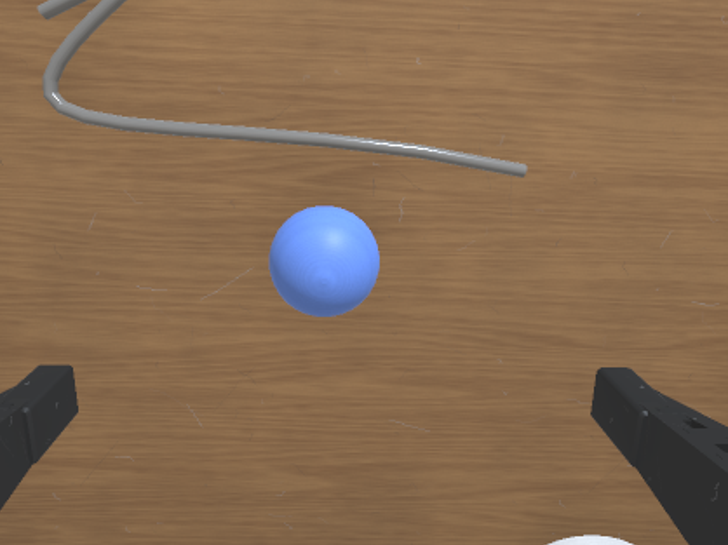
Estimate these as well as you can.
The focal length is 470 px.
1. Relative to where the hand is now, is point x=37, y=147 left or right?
left
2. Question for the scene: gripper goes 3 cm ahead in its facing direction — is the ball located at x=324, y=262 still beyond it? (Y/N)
Y.
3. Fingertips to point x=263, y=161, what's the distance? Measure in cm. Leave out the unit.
12.0
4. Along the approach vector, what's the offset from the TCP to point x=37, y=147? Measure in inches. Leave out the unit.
4.3
